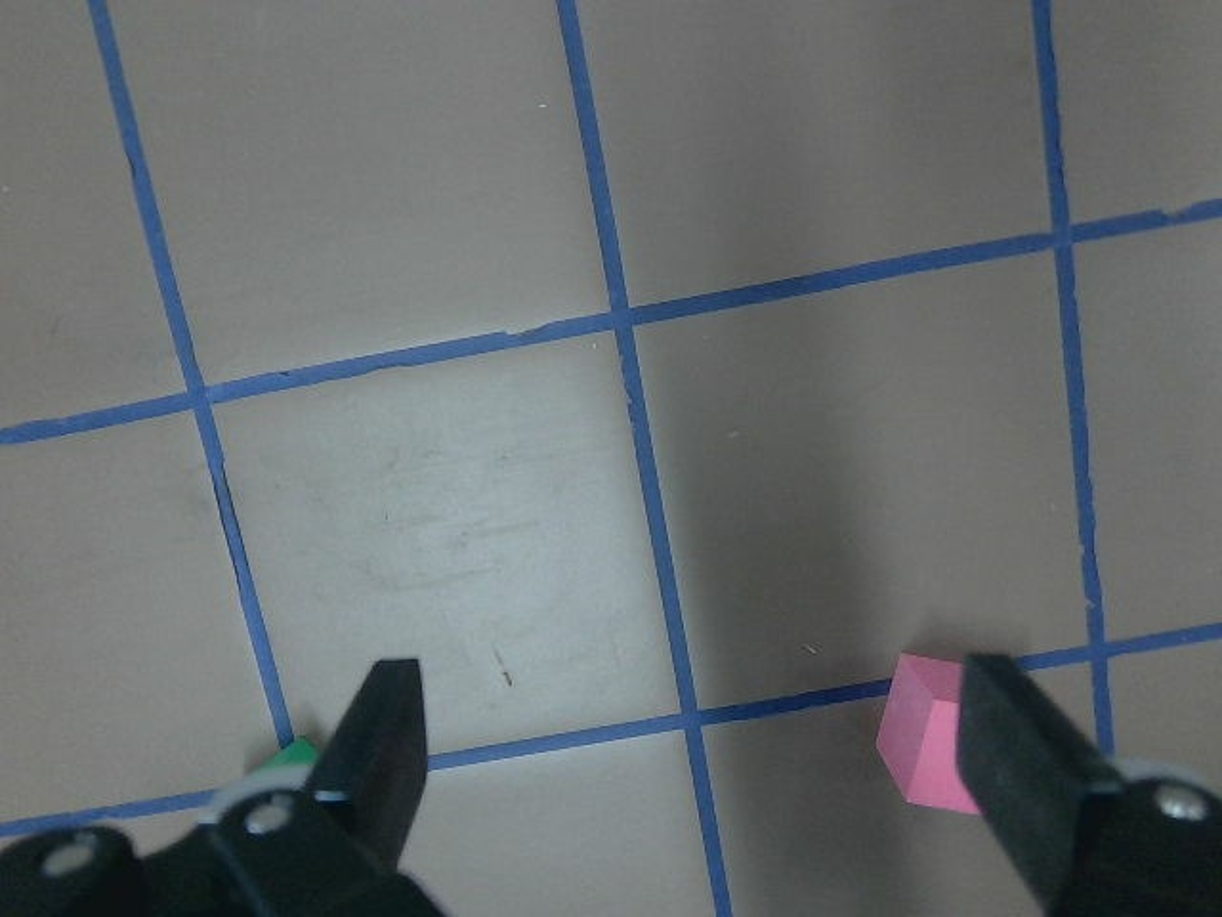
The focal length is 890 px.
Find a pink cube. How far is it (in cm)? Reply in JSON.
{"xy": [919, 730], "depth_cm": 46.2}
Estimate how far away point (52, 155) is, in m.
0.464
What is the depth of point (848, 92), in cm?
45.7
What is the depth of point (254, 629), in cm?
51.3
